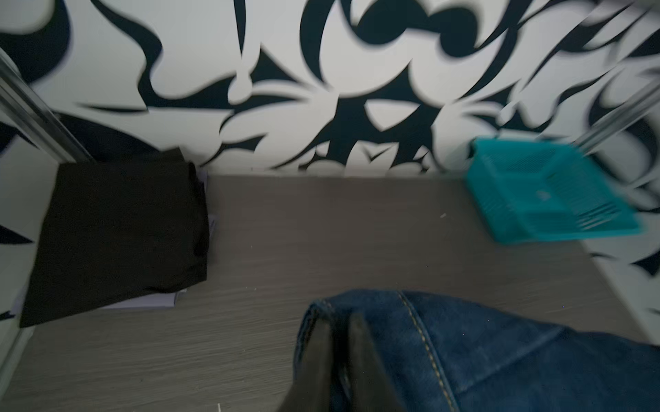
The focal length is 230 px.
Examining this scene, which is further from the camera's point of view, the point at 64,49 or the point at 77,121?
the point at 77,121

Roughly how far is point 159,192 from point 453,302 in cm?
42.8

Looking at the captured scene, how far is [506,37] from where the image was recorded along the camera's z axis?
1.321 ft

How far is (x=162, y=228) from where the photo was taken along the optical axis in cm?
34.3

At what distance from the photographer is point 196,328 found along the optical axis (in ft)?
1.161

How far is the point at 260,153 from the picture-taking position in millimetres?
515

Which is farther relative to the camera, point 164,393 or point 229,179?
point 229,179

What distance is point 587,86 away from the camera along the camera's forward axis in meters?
0.520

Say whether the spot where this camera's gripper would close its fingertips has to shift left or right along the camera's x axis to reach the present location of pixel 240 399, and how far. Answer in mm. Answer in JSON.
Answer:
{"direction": "left", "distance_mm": 132}

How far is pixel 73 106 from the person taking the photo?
0.375 metres

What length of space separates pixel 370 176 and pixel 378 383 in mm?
588

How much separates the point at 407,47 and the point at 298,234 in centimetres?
37.4

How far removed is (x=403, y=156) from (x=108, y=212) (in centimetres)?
58.1

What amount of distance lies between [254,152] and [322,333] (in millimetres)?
483

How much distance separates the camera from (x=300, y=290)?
414 mm

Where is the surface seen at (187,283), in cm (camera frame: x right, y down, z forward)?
(-22.5, 12.0, 35.0)

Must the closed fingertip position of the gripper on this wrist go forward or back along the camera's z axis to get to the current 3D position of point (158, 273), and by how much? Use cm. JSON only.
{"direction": "forward", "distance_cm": 22.6}

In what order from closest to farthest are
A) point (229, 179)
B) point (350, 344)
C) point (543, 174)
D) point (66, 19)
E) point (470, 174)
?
point (350, 344) < point (66, 19) < point (229, 179) < point (470, 174) < point (543, 174)

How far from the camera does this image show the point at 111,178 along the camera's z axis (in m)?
0.358

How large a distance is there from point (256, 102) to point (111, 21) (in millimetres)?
199

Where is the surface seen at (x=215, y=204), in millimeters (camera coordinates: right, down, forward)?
(-246, 11, 470)

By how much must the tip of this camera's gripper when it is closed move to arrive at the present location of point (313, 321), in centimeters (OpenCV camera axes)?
(-0.9, -0.3, 0.0)

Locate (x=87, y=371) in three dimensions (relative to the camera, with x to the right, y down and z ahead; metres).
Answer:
(-0.328, 0.214, 0.305)

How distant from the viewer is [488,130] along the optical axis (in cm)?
57.9

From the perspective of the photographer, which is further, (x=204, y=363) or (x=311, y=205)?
(x=311, y=205)

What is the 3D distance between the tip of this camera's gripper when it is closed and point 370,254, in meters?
0.398

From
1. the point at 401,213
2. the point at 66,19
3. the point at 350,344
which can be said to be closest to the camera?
the point at 350,344
